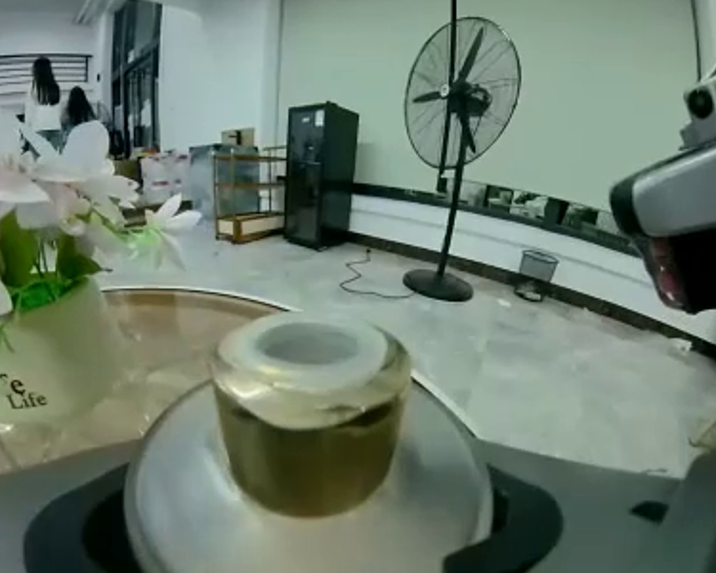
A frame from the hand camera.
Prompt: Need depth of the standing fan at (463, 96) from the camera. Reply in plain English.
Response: The distance between the lens and the standing fan at (463, 96) is 1.31 m.

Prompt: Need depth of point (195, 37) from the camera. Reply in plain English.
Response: The distance between the lens and point (195, 37) is 2.61 m.

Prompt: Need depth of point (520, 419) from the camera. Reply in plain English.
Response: The distance between the lens and point (520, 419) is 0.83 m.

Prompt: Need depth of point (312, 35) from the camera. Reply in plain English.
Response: The distance between the lens and point (312, 35) is 2.26 m.

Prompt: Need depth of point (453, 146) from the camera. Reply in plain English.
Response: The distance between the lens and point (453, 146) is 1.50 m.

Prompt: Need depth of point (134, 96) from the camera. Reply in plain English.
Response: The distance between the lens and point (134, 96) is 4.15 m.

